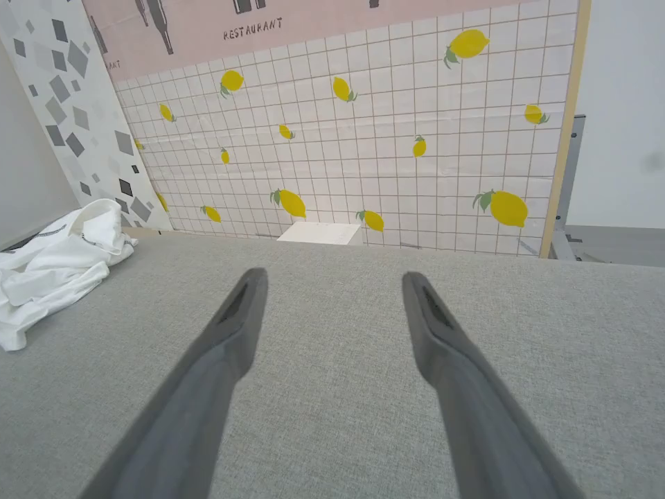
- Give me the depth of pixel (x=427, y=178). Report lengths in centimeters. Return JSON.
- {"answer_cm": 84.0}
- What's the camera depth reading for pixel (x=637, y=434)? Report lengths in centimeters. Return JSON.
- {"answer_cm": 18.5}
- closer one? pixel (x=588, y=461) / pixel (x=117, y=145)
Return JSON.
- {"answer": "pixel (x=588, y=461)"}
- Report the depth value at pixel (x=426, y=460). Report lengths in centimeters. Return JSON.
- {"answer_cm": 19.0}
